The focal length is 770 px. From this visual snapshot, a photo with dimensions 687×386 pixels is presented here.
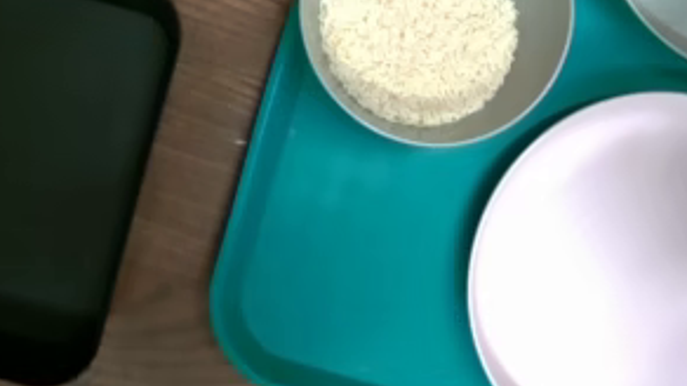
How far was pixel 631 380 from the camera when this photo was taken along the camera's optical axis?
396 mm

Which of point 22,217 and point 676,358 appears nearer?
point 22,217

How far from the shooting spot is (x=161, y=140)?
369 millimetres

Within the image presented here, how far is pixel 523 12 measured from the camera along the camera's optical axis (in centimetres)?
36.0

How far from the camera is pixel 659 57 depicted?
390 millimetres

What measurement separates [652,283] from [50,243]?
0.985 ft

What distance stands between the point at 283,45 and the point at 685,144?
0.206 metres

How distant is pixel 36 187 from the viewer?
1.184 feet

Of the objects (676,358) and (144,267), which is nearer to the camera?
(144,267)

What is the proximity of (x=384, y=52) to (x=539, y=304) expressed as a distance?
148mm

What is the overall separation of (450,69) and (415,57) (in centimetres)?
1.8

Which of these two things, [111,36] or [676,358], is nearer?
[111,36]

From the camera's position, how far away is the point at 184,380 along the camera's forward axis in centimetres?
37.8

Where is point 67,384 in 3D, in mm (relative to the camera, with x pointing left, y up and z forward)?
(137, -95, 371)

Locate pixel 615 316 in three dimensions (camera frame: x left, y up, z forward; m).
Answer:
(-0.137, -0.062, 0.394)

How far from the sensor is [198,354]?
37.8 cm

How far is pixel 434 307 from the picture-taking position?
15.15 inches

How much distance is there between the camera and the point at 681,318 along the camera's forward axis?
0.397m

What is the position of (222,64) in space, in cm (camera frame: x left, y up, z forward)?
(5.9, 6.2, 37.0)

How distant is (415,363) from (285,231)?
0.093 metres

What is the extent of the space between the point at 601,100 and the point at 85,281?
0.885 ft
